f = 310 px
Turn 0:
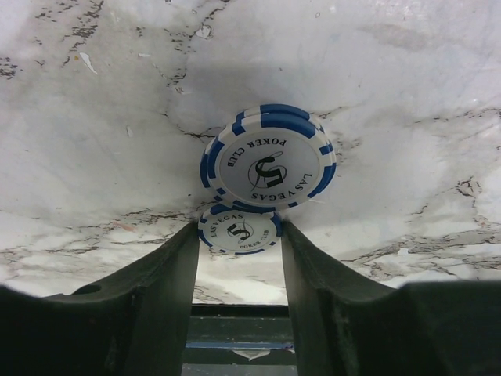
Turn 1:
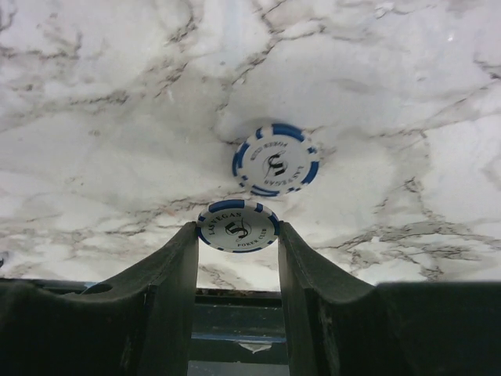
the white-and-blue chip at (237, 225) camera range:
5.7 in
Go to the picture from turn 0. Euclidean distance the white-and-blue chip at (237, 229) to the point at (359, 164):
2.4 in
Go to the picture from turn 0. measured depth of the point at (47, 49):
3.4 in
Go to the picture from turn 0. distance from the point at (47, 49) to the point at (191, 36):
1.7 in
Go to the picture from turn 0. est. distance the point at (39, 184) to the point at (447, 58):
6.2 in
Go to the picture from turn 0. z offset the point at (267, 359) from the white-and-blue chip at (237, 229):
6.2 in
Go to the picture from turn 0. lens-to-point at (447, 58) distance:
3.5 in
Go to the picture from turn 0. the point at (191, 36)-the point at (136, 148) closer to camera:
the point at (191, 36)
